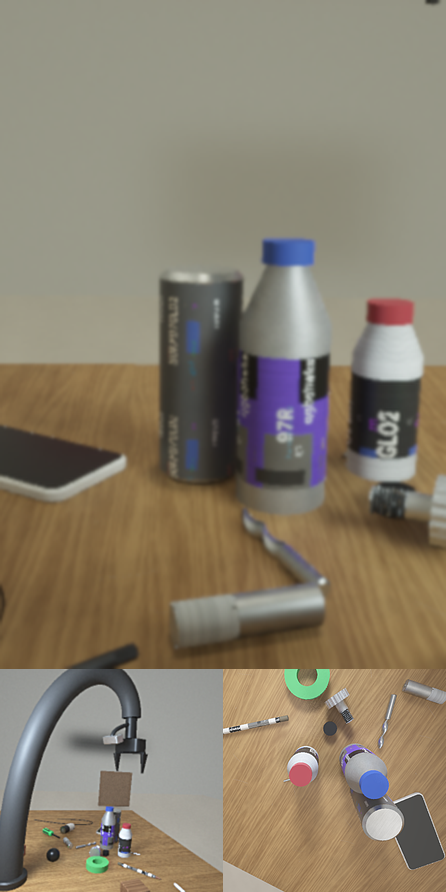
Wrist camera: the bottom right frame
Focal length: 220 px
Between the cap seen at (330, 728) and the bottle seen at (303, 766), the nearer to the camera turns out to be the bottle.
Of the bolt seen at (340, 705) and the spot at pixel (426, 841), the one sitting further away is the spot at pixel (426, 841).
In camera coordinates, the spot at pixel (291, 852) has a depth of 17.5 inches.
